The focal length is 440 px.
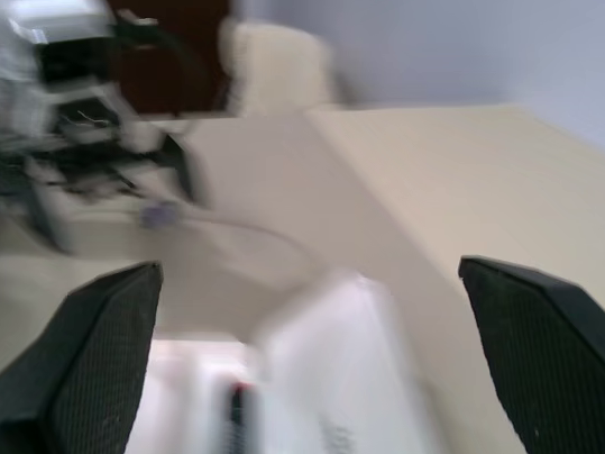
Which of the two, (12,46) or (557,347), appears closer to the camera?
(557,347)

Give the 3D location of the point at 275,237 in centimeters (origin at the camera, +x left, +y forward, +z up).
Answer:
(2.6, 41.7, -1.0)

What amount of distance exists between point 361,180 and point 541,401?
473 millimetres

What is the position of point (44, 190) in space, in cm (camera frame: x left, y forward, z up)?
(15.8, 26.1, 2.2)

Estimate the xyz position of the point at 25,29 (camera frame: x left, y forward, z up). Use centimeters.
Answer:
(15.0, 23.3, 10.7)

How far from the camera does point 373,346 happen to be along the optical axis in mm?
219

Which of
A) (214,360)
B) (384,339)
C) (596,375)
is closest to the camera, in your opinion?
(596,375)

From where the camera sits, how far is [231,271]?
1.221 feet

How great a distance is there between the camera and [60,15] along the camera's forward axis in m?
0.238

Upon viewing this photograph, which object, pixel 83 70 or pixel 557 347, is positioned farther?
pixel 83 70

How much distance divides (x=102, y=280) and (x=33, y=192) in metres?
0.219

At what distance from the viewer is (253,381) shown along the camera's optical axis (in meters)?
0.275

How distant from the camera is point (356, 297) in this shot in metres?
0.249

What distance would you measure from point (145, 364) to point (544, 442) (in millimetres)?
72

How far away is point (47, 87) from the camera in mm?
257

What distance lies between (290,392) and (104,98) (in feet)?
0.712

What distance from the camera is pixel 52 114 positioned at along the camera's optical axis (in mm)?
264

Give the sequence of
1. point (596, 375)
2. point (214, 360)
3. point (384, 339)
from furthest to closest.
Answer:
point (214, 360) → point (384, 339) → point (596, 375)

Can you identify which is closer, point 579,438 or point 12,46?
point 579,438

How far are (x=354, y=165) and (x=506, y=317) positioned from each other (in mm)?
496

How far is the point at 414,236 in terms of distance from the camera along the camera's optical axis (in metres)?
0.438

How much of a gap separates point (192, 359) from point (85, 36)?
0.677ft

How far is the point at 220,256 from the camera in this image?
38.7cm
